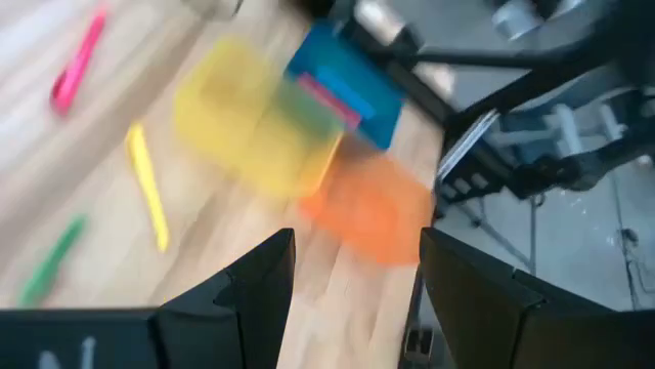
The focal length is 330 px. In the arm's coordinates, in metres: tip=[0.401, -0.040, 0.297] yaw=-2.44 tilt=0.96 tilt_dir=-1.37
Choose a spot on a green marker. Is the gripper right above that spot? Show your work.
Green marker: pixel (51, 260)
Where the gripper would land: (174, 314)
Gap right in the picture: about -0.111 m
Gap up in the picture: about 0.039 m
Picture right, in the arm's axes = (cos(yaw), sin(yaw)) = (cos(-2.44), sin(-2.44)) = (-0.764, -0.645)
Picture up, in the arm's axes = (-sin(yaw), cos(yaw)) = (0.645, -0.764)
Move = gap right * picture right + gap up * picture up = -0.111 * (-0.764, -0.645) + 0.039 * (0.645, -0.764) = (0.110, 0.042) m
Target = tip + move = (0.401, -0.040) + (0.110, 0.042) = (0.511, 0.002) m
Distance to move = sqrt(0.110^2 + 0.042^2) = 0.118 m
Lined up (within 0.02 m)? 0.118 >= 0.02, so no
